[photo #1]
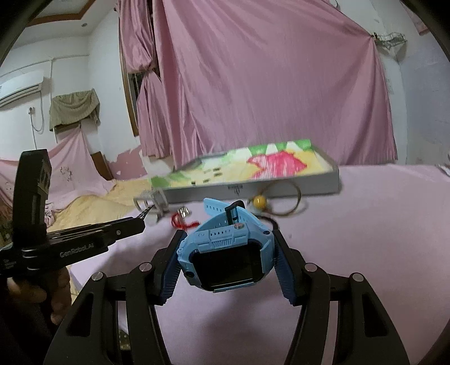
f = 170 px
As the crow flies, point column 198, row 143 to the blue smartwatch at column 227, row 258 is one hundred six centimetres.
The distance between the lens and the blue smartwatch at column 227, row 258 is eight centimetres.
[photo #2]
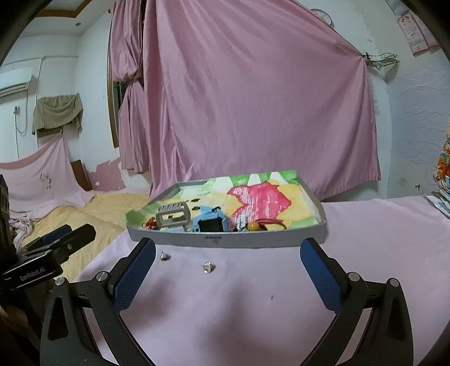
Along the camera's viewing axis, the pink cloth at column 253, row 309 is fifteen centimetres out.
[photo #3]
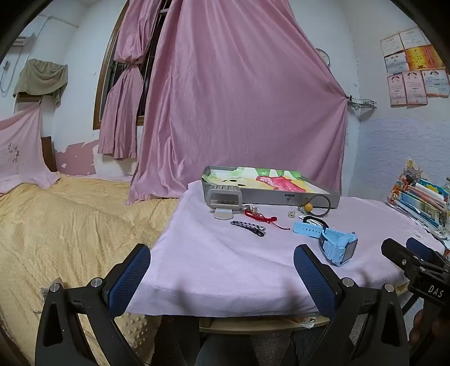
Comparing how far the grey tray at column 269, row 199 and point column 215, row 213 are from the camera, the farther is the grey tray at column 269, row 199.
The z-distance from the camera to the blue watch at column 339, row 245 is seventeen centimetres.
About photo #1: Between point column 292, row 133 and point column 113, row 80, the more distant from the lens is point column 113, row 80.
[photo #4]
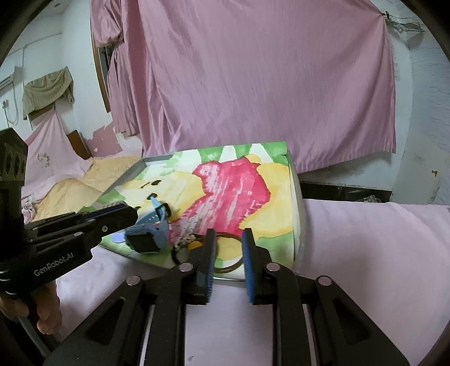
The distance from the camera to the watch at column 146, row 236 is eighteen centimetres.
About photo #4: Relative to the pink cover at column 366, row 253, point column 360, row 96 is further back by forty-three centimetres.
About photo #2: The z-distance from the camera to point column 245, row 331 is twelve centimetres.
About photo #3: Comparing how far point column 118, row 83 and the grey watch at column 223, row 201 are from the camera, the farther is point column 118, row 83.
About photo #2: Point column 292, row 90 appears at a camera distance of eighty-seven centimetres.
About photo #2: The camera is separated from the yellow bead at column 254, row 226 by twenty-five centimetres.
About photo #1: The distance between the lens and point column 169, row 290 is seven centimetres.
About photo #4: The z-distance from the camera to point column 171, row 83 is eighty centimetres.
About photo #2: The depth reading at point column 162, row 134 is one hundred seven centimetres.
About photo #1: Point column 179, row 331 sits ten centimetres from the camera.
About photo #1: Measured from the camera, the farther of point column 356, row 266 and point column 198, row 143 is point column 198, row 143.
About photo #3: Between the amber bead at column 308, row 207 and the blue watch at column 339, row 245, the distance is sixteen centimetres.
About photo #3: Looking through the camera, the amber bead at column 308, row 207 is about thirty-three centimetres away.
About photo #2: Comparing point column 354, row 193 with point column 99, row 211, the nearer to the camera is point column 354, row 193.
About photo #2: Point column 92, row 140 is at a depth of one hundred sixty-six centimetres.
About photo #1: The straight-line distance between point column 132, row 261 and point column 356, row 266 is twenty-five centimetres.
